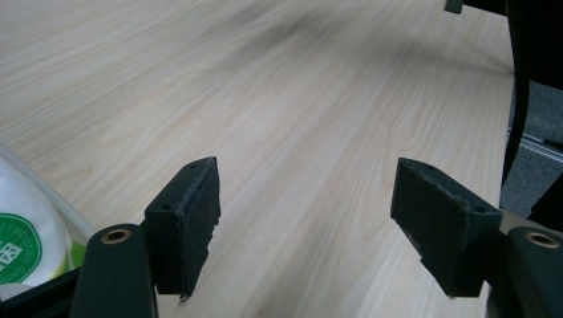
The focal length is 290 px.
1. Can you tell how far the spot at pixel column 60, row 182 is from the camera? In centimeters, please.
17.8 cm
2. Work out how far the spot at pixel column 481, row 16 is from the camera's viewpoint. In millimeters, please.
370 mm
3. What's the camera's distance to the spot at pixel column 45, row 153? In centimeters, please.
19.0 cm
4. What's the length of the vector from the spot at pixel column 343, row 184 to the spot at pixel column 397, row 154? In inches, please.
2.1 in
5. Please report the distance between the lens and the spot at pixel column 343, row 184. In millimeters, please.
192 mm
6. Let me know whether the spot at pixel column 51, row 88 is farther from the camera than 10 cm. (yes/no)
yes
